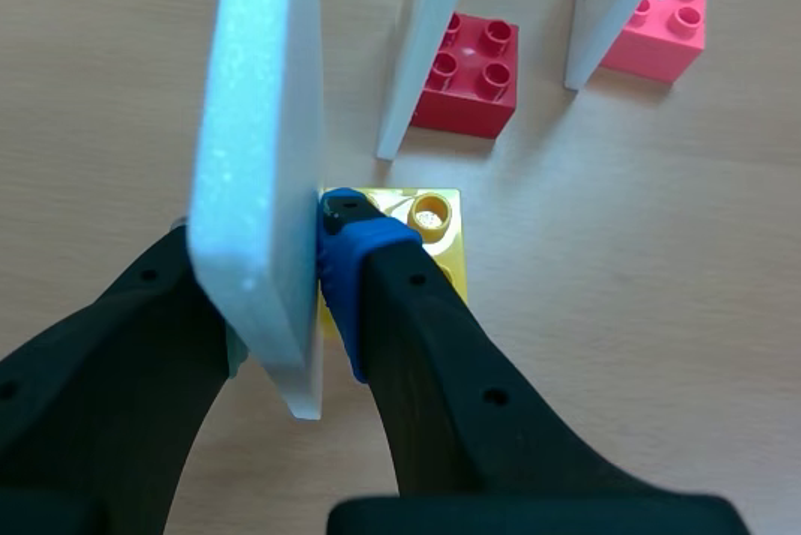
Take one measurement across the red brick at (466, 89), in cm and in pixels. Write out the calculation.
Real size: about 3.8 cm
Edge pixels: (459, 134), (479, 16)
Apparent size = sqrt((479 - 459)^2 + (134 - 16)^2) = 120 px
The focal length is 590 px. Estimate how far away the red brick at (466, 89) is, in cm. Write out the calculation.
Distance = focal length * real size / apparent size = 590 * 3.8 / 120 = 18.7 cm
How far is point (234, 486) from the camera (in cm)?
15.7
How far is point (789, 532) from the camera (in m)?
0.155
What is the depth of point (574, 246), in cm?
18.5
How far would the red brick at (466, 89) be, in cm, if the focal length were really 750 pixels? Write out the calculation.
Distance = focal length * real size / apparent size = 750 * 3.8 / 120 = 23.8 cm
